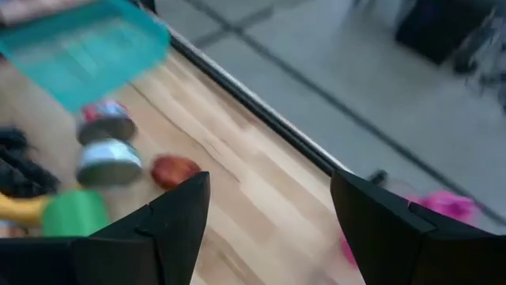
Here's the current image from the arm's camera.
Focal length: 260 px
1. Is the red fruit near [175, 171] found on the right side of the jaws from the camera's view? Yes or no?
No
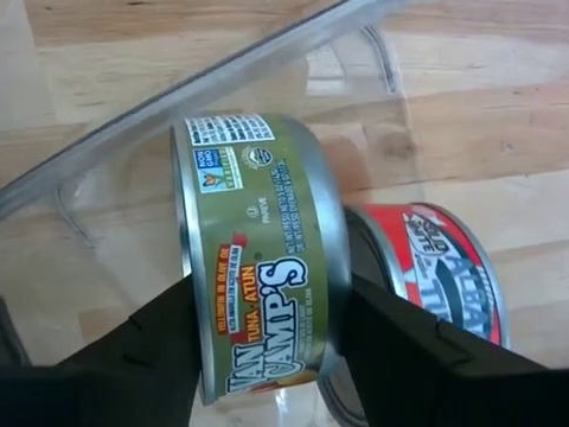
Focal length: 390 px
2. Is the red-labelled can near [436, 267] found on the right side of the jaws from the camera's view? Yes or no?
Yes
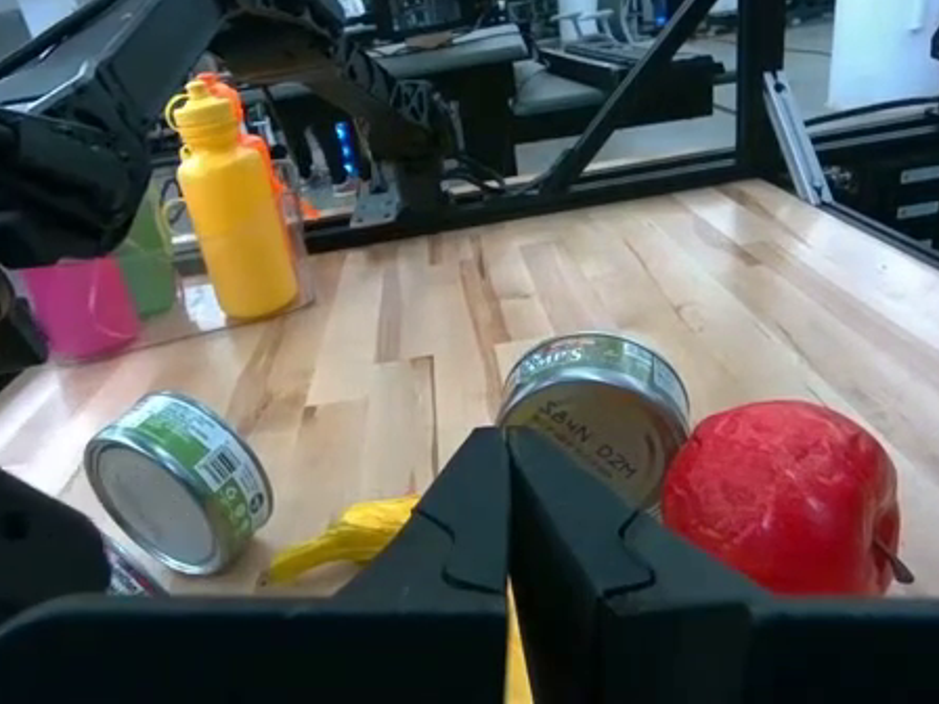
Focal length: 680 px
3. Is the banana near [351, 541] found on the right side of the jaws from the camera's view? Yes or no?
No
